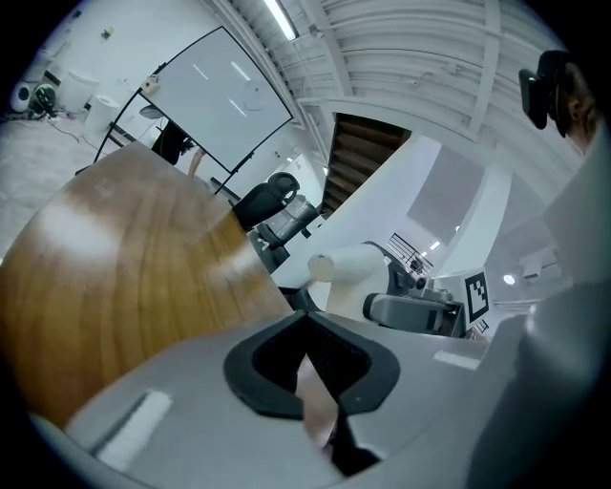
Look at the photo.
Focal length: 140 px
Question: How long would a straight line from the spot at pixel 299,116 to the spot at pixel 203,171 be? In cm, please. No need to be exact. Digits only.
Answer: 221

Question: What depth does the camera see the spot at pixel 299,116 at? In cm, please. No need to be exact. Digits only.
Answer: 242

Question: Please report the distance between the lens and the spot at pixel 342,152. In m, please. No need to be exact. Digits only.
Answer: 2.34

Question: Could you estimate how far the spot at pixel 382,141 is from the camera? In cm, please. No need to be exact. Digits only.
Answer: 171

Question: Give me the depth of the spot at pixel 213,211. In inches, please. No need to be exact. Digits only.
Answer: 21

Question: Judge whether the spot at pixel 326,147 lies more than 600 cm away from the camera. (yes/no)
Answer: no

